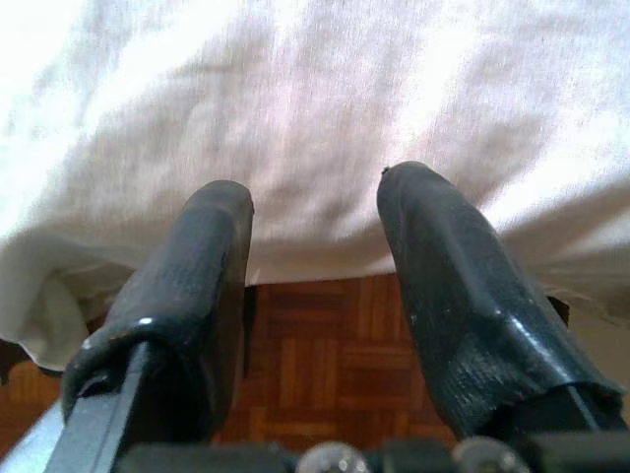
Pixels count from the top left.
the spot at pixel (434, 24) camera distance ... 12.9 centimeters
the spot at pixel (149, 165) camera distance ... 13.1 centimeters
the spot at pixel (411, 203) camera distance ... 8.2 centimeters
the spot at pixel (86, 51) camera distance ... 12.1 centimeters
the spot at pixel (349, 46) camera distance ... 12.8 centimeters
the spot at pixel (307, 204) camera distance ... 13.8 centimeters
